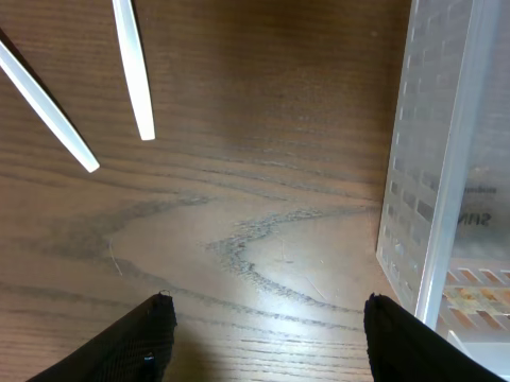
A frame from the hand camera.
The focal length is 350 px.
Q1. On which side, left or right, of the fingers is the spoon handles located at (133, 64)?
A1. left

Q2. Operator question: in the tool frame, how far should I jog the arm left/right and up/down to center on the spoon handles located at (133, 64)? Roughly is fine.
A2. left by 0.07 m, up by 0.05 m

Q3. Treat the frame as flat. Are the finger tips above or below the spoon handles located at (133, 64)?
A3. below

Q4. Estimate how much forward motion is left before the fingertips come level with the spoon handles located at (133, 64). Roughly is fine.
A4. about 0.13 m

